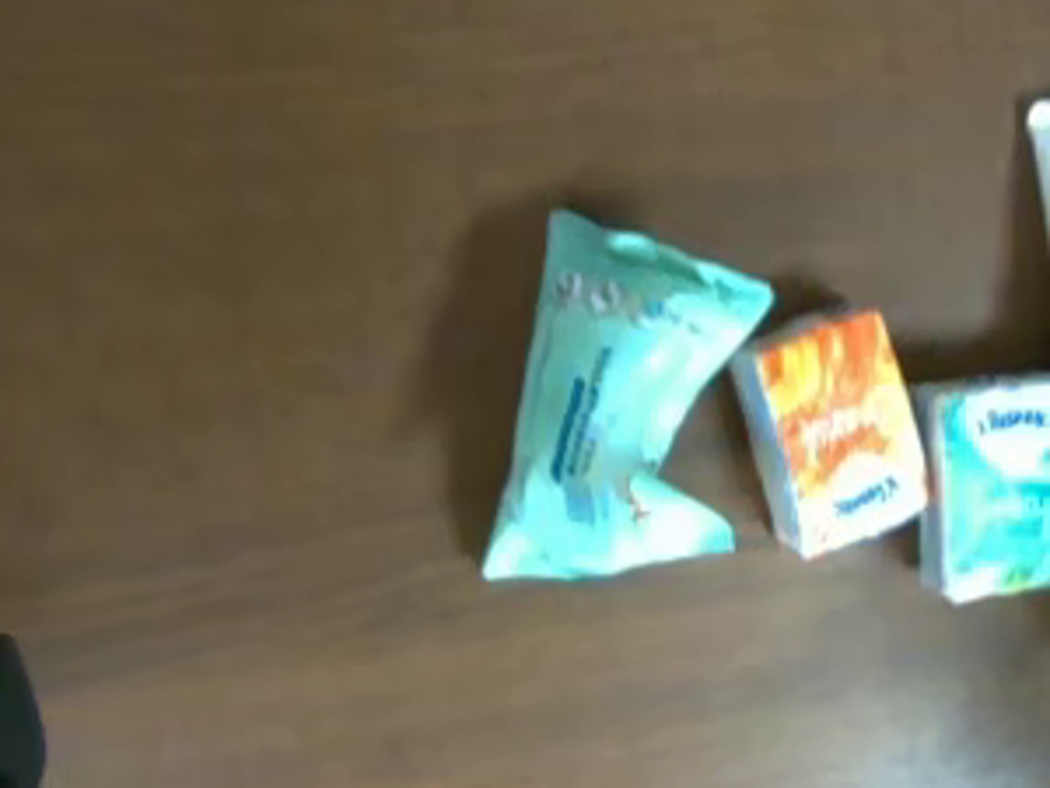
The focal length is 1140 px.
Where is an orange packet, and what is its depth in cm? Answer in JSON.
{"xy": [824, 394], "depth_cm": 38.8}
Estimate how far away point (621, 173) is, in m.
0.401
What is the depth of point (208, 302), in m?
0.377
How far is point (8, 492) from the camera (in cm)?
36.7
